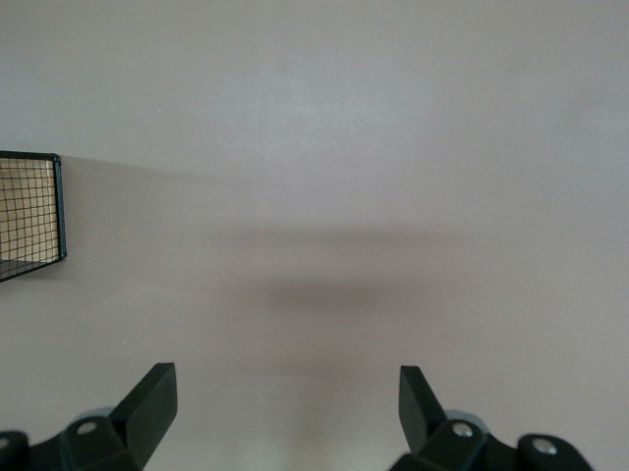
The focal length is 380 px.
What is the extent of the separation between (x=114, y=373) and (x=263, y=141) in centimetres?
44.3

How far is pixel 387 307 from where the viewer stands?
58.3cm

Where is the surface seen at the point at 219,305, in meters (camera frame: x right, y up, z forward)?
(-0.150, -0.106, 0.587)

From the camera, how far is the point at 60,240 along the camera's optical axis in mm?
566

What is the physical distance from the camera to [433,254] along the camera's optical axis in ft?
1.858

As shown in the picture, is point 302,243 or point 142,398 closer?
point 142,398

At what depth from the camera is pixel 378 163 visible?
543 millimetres

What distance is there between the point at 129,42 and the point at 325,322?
48.9 centimetres

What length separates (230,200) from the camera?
557 millimetres

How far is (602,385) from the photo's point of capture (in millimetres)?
600

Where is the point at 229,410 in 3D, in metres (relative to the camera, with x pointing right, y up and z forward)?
(-0.143, -0.285, 0.620)

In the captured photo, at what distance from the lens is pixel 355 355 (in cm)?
59.8

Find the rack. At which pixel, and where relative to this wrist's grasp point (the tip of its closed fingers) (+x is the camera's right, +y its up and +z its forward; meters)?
(30,215), offset (-0.390, 0.090, 0.363)

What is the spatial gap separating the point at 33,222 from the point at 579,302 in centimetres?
81.1

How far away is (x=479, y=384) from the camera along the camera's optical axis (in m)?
0.604

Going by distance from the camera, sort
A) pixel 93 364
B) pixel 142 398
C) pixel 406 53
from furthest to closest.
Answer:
pixel 93 364
pixel 406 53
pixel 142 398

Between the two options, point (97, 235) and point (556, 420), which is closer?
point (97, 235)

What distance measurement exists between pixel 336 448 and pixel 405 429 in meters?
0.567
